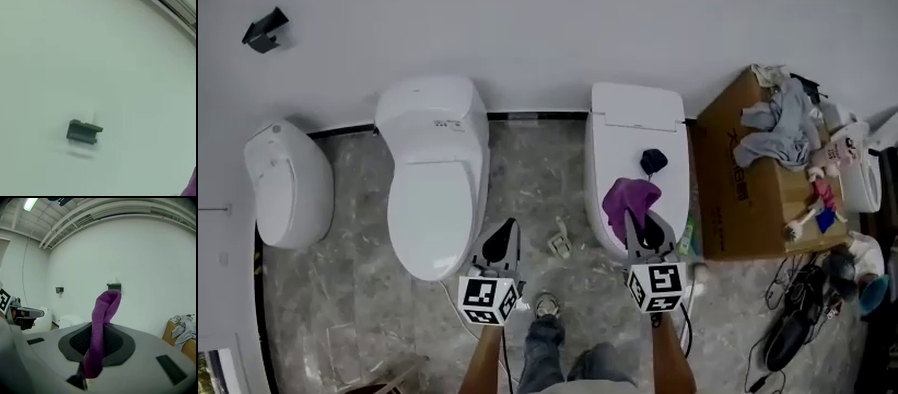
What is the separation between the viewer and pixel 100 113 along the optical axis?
88.6cm

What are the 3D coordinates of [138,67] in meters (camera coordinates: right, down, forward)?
(0.306, -0.240, 1.108)

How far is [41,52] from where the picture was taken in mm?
838

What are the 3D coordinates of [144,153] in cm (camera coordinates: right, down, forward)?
(34.9, 39.3, 94.7)

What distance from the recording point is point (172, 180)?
1.007 meters

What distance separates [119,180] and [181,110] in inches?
35.01

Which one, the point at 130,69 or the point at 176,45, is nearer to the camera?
the point at 130,69

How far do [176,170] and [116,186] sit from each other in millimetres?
654

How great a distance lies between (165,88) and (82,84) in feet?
2.434

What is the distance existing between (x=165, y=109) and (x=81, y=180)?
88.3cm

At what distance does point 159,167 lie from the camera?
97.7cm

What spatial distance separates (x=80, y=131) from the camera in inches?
28.85

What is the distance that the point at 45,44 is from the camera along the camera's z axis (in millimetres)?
860

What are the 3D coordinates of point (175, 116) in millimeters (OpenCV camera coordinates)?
(698, 138, 1174)

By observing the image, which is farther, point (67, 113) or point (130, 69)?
point (130, 69)

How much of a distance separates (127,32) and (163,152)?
40.10 inches

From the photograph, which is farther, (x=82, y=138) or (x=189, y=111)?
(x=189, y=111)

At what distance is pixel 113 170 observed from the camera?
0.820 metres

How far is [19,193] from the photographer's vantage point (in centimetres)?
57.6

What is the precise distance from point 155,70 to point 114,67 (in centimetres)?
39.6

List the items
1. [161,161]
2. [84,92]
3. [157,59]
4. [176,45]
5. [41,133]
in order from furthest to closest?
1. [176,45]
2. [157,59]
3. [161,161]
4. [84,92]
5. [41,133]

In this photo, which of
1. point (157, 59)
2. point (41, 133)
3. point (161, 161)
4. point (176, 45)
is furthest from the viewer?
point (176, 45)
